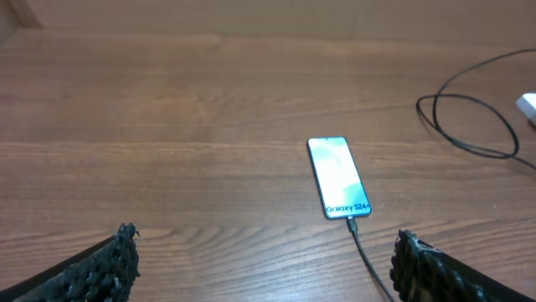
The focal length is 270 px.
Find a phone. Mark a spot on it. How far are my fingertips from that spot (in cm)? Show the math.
Where the fingertips would meet: at (266, 248), depth ≈ 9.5 cm
Phone: at (341, 189), depth ≈ 45.0 cm
Ahead = object depth - fingertip depth = 45.0 - 9.5 = 35.5 cm
Right of the fingertips ≈ 12.1 cm
Down from the fingertips ≈ 2.8 cm
Distance = sqrt(ahead^2 + right^2 + down^2) = sqrt(35.5^2 + 12.1^2 + 2.8^2) = 37.6 cm
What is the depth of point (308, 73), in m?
0.65
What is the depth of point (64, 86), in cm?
56.1
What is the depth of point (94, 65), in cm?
60.9
